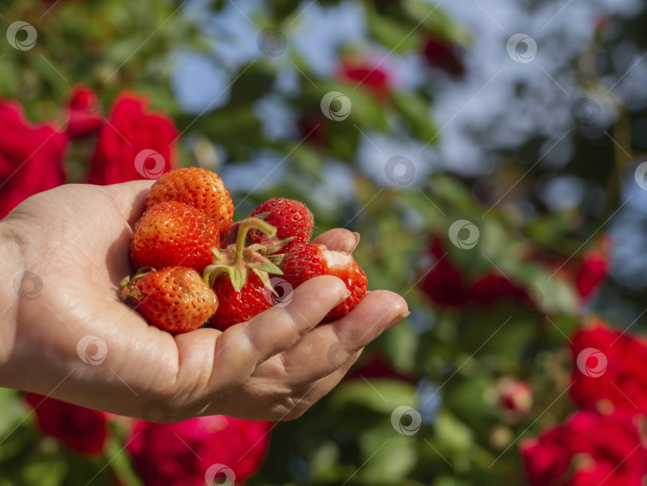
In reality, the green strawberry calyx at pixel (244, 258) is 3.3cm wide.
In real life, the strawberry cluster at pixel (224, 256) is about 9.1cm long.
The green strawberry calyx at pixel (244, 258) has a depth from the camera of 40.7cm.
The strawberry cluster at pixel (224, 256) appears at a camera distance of 40.8cm.
